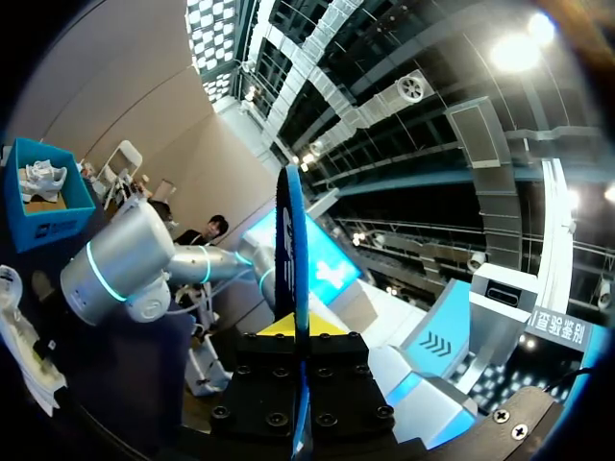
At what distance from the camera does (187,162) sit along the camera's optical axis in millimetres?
2017

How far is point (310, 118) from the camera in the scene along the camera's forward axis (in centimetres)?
562.4

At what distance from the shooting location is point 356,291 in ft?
7.928

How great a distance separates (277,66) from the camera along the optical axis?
452.4 cm

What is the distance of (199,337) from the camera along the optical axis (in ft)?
4.185

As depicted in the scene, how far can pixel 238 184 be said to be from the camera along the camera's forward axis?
214.5 centimetres

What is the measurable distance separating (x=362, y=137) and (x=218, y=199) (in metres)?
5.006

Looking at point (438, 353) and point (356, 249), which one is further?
point (356, 249)

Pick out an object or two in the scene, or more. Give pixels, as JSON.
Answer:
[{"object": "insole", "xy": [291, 240]}]

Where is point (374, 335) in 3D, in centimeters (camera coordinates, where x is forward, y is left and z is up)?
(259.9, -99.9, -146.2)

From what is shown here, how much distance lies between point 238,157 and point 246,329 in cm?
194.5

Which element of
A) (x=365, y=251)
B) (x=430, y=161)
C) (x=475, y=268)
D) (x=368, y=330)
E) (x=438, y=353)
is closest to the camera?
(x=438, y=353)

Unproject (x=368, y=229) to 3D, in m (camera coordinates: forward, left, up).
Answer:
(7.923, -2.519, 0.260)

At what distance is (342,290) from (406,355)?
140.6 centimetres

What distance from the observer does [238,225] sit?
2107mm

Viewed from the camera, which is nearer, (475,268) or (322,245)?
(322,245)

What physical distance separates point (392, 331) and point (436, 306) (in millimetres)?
919

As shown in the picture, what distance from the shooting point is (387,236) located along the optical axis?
721.0 cm
